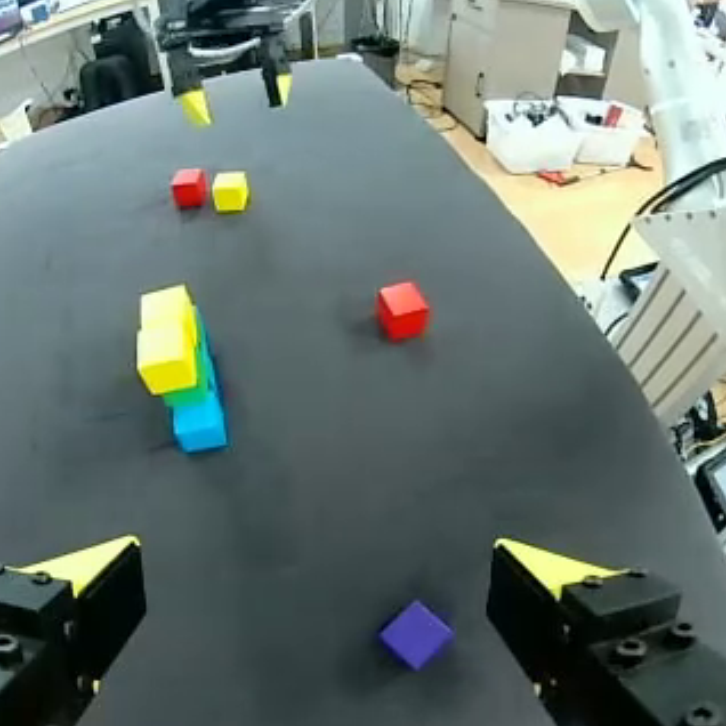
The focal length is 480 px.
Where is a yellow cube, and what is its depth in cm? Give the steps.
Pixel: (163, 348)
Edges: (163, 324), (169, 390)
Apparent span = √((169 - 163)² + (390 - 324)²) = 66 px
Actual span ≈ 4.1 cm
Distance = focal length · actual span / apparent span = 480 · 4.1 / 66 = 29.8 cm
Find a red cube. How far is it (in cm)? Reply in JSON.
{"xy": [400, 302], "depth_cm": 36.7}
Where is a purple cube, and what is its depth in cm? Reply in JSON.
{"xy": [416, 635], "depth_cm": 23.4}
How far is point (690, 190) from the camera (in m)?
0.459
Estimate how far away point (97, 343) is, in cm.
39.8
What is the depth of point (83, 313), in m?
0.419
